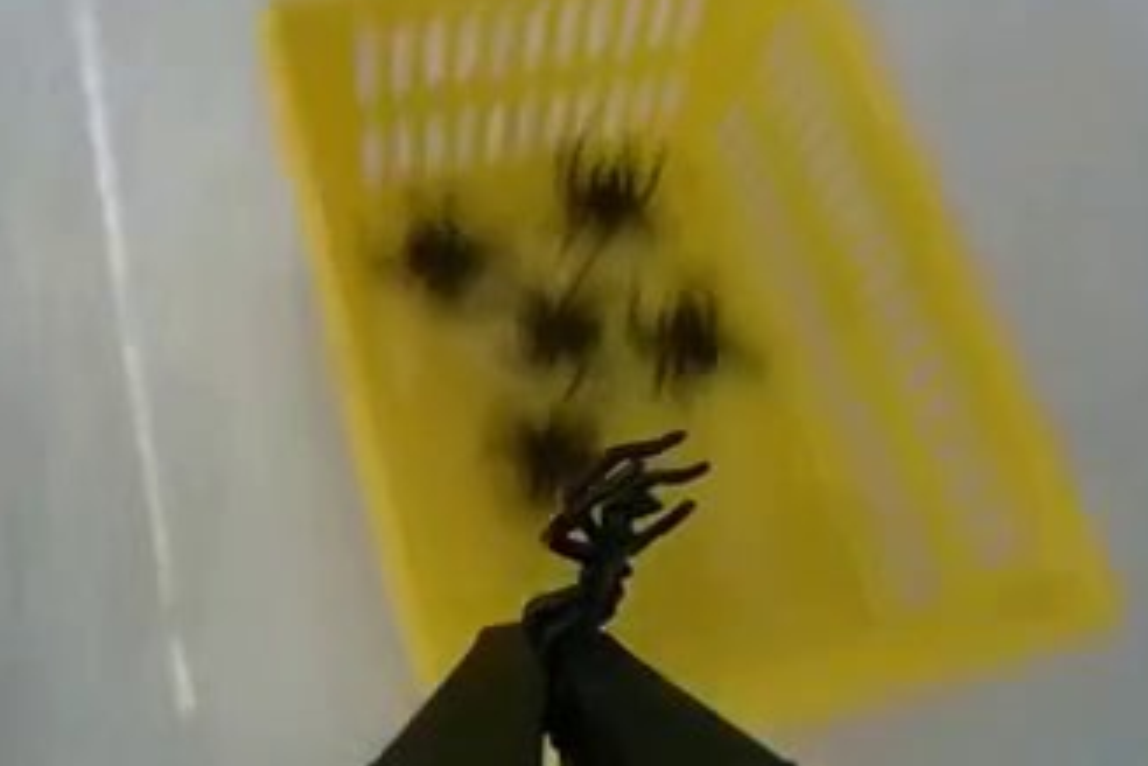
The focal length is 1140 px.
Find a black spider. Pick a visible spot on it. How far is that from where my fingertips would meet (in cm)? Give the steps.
Where the fingertips would meet: at (552, 683), depth ≈ 11.0 cm
Black spider: at (551, 438), depth ≈ 24.0 cm
Ahead = object depth - fingertip depth = 24.0 - 11.0 = 13.0 cm
Right of the fingertips ≈ 1.2 cm
Down from the fingertips ≈ -2.9 cm
Distance = sqrt(ahead^2 + right^2 + down^2) = sqrt(13.0^2 + 1.2^2 + (-2.9)^2) = 13.4 cm
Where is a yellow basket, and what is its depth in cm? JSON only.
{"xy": [883, 561], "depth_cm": 23.1}
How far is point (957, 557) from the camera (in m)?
0.212
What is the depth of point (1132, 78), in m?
0.285
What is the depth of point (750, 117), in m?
0.248
